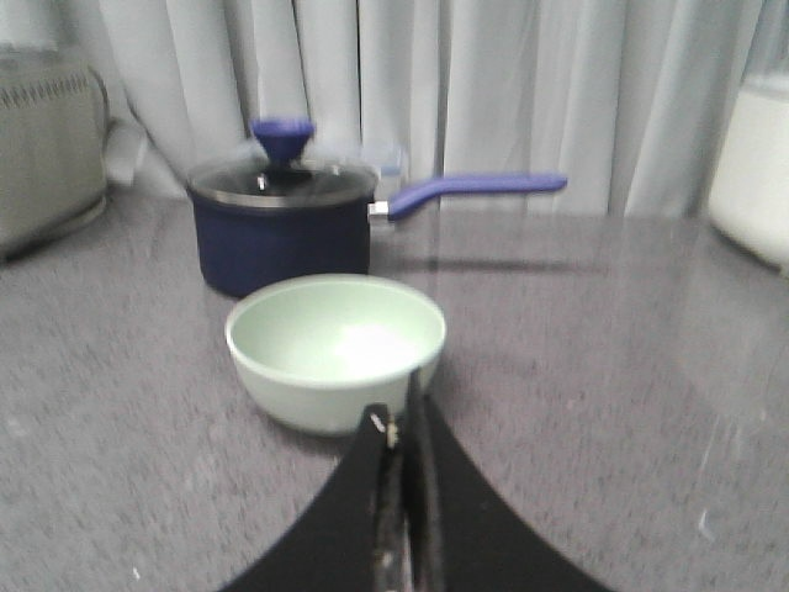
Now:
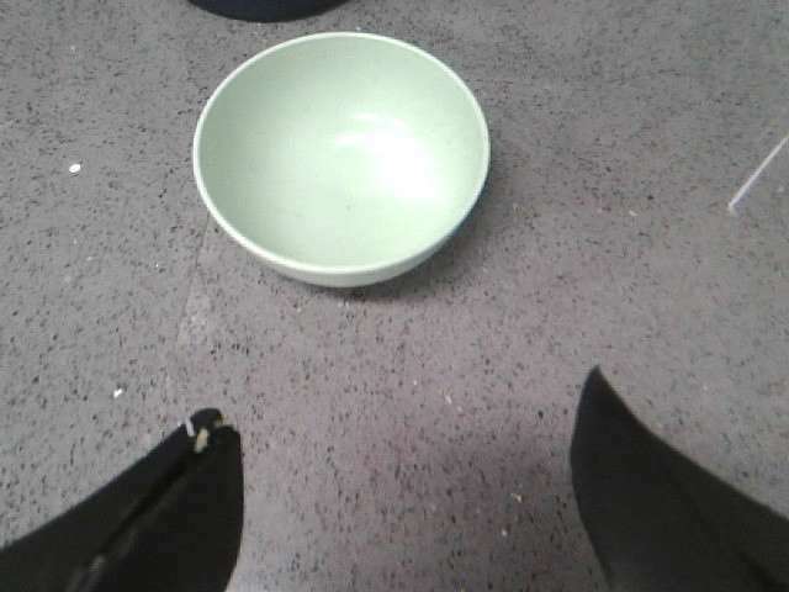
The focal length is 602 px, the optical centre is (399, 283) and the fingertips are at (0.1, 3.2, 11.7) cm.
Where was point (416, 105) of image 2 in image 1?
[391, 324]
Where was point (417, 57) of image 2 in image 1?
[391, 293]
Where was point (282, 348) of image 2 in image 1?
[277, 493]
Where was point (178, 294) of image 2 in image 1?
[190, 458]
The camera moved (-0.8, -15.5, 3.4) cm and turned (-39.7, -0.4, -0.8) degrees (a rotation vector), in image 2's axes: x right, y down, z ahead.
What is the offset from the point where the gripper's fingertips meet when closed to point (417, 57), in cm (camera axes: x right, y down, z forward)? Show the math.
In image 1: (391, 293)
Lens distortion: small
Without the rotation = (391, 293) rotated by (39.7, 0.4, 0.8) degrees = (397, -200)
Parallax in y = -200 - 57 = -257 px
Pixels from centre = -200 - 283 = -483 px
Depth = (focal length * move down - pixels from centre * move ahead) / parallax = (602 * (-15.5) - (-483) * 3.4) / (-257) = (-9331 - (-1642.2)) / (-257) = -7688.8 / (-257) = 29.9 cm
Right of the camera = (x - centre x) * depth / focal length = (417 - 399) * 29.9 / 602 = 0.9 cm
Down from the camera = (y - centre y) * depth / focal length = (57 - 283) * 29.9 / 602 = -11.2 cm
Offset = (right, down, depth) - fingertips = (0.9, -11.2, 29.9) - (0.1, 3.2, 11.7) = (0.8, -14.4, 18.2) cm
Between the fingers? no
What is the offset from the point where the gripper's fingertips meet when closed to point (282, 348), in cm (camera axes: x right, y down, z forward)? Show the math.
In image 1: (277, 493)
Lens distortion: small
Without the rotation = (277, 493) rotated by (39.7, 0.4, 0.8) degrees = (281, 57)
Parallax in y = 57 - 348 = -291 px
Pixels from centre = 57 - 283 = -226 px
Depth = (focal length * move down - pixels from centre * move ahead) / parallax = (602 * (-15.5) - (-226) * 3.4) / (-291) = (-9331 - (-768.4)) / (-291) = -8562.6 / (-291) = 29.4 cm
Right of the camera = (x - centre x) * depth / focal length = (282 - 399) * 29.4 / 602 = -5.7 cm
Down from the camera = (y - centre y) * depth / focal length = (348 - 283) * 29.4 / 602 = 3.2 cm
Offset = (right, down, depth) - fingertips = (-5.7, 3.2, 29.4) - (0.1, 3.2, 11.7) = (-5.8, 0.0, 17.7) cm
Between the fingers? no
